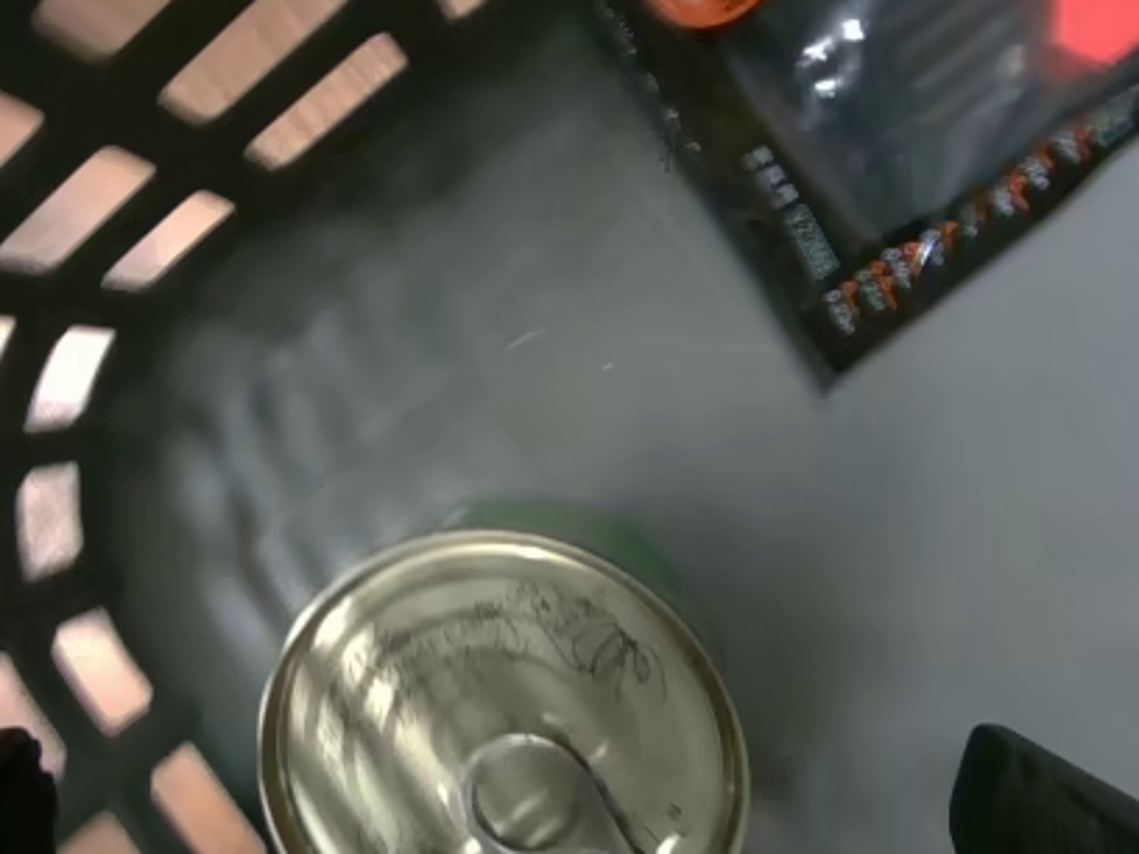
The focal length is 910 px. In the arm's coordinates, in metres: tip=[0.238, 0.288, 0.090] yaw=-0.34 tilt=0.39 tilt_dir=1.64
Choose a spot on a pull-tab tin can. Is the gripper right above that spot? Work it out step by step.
Pull-tab tin can: at (506, 777)
Spot straight below the gripper: (535, 668)
Gap right in the image ≈ -0.005 m
Gap up in the image ≈ -0.017 m
Image right, in the arm's axes = (cos(yaw), sin(yaw)) = (cos(-0.34), sin(-0.34)) = (0.943, -0.333)
Image up, in the arm's axes = (-sin(yaw), cos(yaw)) = (0.333, 0.943)
Move = gap right * image right + gap up * image up = -0.005 * (0.943, -0.333) + (-0.017) * (0.333, 0.943) = (-0.010, -0.014) m
Goal = tip + move = (0.238, 0.288) + (-0.010, -0.014) = (0.228, 0.274) m
Distance to move = sqrt((-0.010)^2 + (-0.014)^2) = 0.017 m
Lined up (within 0.02 m)? 0.017 < 0.02, so yes
